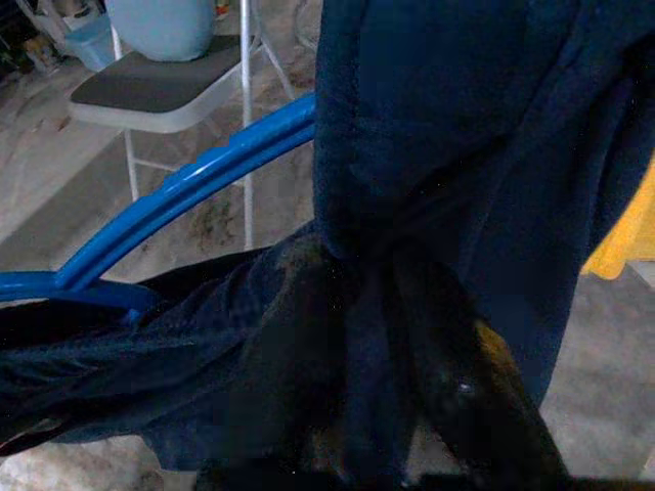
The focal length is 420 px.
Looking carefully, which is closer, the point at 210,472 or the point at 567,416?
the point at 210,472

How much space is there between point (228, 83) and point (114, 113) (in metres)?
0.248

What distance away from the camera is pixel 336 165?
0.241 feet

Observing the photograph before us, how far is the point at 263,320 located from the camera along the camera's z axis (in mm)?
68

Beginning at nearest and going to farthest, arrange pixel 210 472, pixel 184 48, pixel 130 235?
pixel 210 472, pixel 130 235, pixel 184 48

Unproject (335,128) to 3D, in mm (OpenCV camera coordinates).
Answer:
(1, -19, 69)

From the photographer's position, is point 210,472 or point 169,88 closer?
point 210,472

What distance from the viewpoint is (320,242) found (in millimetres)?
80

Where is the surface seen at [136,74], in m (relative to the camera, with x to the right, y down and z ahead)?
(-0.438, -0.385, 0.941)

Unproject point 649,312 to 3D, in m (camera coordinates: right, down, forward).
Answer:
(0.633, 0.140, 0.800)

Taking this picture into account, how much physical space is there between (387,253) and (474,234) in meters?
0.024

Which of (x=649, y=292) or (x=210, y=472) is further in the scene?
(x=649, y=292)

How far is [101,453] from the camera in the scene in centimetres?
83.4

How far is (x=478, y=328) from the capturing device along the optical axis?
0.064 metres

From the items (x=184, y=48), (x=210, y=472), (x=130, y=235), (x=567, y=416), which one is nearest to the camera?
(x=210, y=472)

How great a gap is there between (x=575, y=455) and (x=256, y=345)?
32.86 inches

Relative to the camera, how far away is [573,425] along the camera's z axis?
0.714 meters

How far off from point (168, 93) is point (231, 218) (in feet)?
1.321

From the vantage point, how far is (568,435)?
2.319 feet

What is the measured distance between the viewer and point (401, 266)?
7.6 centimetres

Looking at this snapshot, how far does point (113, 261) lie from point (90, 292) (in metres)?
0.020

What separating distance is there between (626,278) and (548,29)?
99.1 centimetres

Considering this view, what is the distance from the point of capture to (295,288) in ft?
0.230
